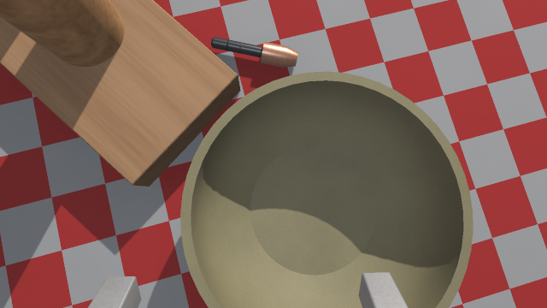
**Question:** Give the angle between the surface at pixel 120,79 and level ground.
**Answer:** 0 deg.

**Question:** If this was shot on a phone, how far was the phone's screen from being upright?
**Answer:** 82 deg.

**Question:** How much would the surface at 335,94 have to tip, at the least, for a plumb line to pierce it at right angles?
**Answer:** 76 deg.

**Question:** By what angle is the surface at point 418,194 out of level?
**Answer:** 53 deg.

